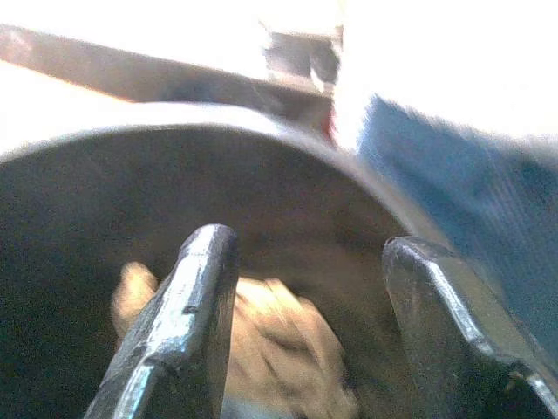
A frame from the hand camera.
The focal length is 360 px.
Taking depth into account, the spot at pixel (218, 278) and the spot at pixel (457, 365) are 5 centimeters apart.
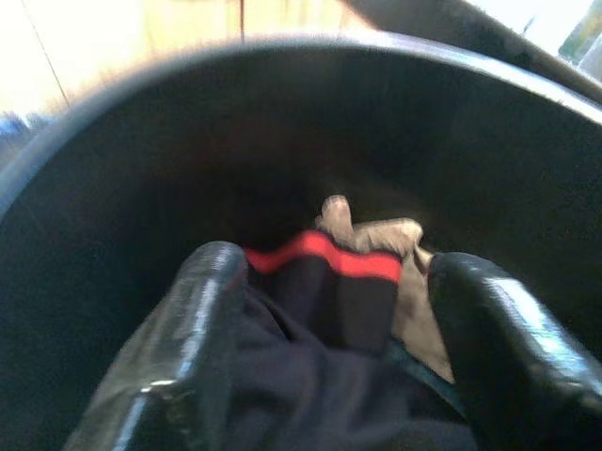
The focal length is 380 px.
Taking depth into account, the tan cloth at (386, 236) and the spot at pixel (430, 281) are 16 centimeters apart.
